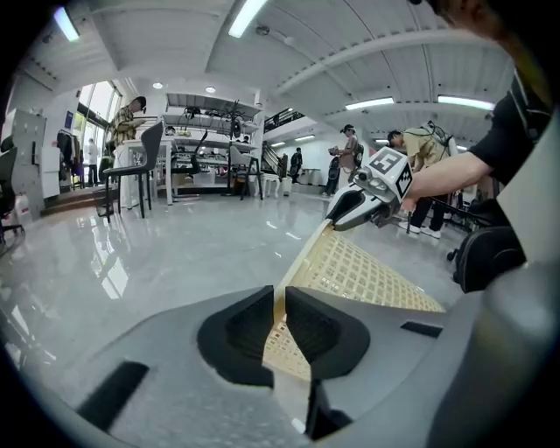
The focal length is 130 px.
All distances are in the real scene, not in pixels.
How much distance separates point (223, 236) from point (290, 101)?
436.9 cm

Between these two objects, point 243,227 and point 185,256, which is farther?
point 243,227

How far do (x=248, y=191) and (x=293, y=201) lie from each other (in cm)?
89.4

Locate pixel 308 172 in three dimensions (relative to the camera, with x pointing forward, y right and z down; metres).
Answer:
(5.909, 1.372, -2.241)

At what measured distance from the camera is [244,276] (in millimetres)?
436

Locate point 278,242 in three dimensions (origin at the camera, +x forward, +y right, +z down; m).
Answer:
(0.707, -0.002, 0.121)

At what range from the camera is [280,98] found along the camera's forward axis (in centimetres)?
293.5

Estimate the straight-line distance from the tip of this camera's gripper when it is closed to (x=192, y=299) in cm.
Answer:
36.3

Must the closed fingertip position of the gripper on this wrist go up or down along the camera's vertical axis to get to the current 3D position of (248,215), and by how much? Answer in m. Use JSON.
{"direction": "up", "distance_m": 0.097}

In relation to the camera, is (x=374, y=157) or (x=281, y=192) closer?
(x=374, y=157)

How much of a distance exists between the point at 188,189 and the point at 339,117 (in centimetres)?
488.9

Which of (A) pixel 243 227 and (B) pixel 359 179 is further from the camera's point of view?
(A) pixel 243 227

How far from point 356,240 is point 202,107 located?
3.50 metres

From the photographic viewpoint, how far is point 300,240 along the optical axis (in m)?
0.76

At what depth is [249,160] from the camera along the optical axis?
5.845 feet

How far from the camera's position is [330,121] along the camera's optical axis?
3.93 metres

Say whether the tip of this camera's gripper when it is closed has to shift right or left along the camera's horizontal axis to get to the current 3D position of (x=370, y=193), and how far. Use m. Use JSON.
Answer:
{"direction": "right", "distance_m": 0.172}

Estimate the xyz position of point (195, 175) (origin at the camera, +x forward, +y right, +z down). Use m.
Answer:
(2.116, -1.528, -0.827)

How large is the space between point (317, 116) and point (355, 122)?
1.47m

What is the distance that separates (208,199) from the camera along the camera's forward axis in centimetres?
178.3

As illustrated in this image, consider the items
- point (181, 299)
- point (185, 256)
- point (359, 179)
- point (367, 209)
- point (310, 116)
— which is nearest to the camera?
point (367, 209)

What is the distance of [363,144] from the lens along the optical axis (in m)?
4.23

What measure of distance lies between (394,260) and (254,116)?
3648 millimetres

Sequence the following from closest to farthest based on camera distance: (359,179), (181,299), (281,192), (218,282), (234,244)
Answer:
(359,179), (181,299), (218,282), (234,244), (281,192)

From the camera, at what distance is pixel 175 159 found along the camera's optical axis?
1.67 meters

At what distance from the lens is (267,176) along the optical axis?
2.23m

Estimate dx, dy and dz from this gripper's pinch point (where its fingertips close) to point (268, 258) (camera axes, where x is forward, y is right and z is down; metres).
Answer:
(0.447, -0.055, 0.111)
